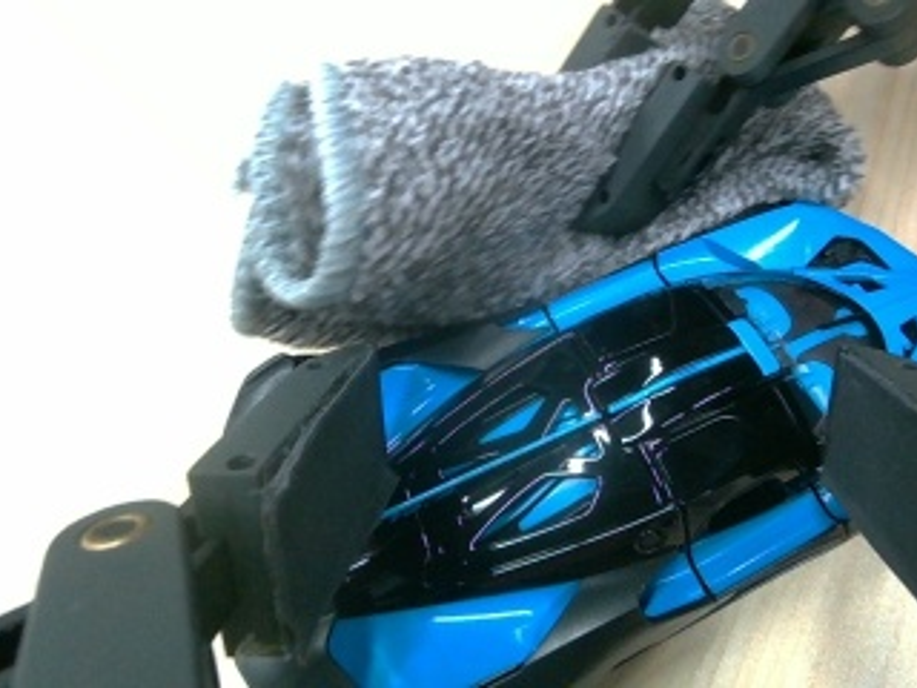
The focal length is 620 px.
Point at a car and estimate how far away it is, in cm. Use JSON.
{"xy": [606, 417], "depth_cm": 9.2}
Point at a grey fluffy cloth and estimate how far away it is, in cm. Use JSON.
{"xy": [428, 164], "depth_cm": 9.9}
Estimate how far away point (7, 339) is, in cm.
14.6
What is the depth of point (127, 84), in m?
0.194
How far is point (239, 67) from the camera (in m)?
0.199
